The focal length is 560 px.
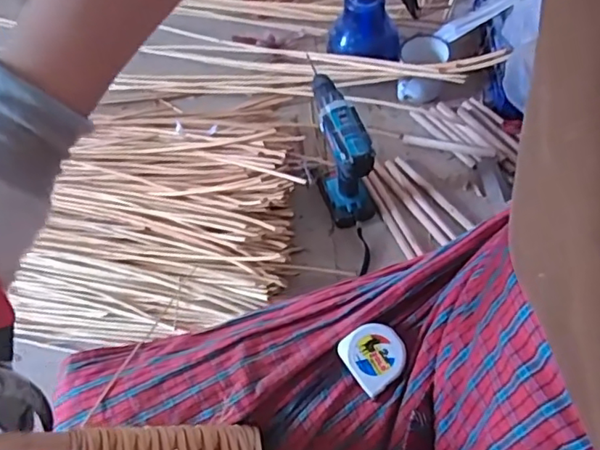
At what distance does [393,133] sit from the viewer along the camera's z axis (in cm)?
107.1

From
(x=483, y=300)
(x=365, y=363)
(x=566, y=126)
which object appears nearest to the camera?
(x=566, y=126)

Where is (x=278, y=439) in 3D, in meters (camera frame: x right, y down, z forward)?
(-0.018, 0.186, 0.472)

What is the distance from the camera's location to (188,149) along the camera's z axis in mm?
993

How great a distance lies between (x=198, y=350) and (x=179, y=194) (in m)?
0.470

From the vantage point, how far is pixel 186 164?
0.982 metres

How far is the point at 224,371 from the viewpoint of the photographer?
48.7 cm

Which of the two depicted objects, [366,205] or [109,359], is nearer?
[109,359]

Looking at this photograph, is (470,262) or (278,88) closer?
(470,262)

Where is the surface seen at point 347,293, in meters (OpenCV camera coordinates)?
(0.045, 0.066, 0.528)

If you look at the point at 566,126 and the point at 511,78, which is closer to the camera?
the point at 566,126

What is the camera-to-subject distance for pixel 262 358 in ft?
1.611

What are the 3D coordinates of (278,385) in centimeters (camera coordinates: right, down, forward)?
(-1.9, 14.0, 47.6)

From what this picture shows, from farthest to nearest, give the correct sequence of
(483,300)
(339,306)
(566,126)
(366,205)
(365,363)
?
(366,205)
(339,306)
(365,363)
(483,300)
(566,126)

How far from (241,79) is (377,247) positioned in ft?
1.448

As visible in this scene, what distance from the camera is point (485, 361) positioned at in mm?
379

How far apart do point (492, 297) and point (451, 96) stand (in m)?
0.788

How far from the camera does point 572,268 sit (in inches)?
9.98

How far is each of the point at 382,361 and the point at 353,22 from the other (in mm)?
750

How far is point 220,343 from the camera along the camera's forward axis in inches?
20.03

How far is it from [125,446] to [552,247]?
315mm

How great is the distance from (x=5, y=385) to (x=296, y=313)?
0.253 metres

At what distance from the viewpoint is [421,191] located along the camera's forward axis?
999 mm
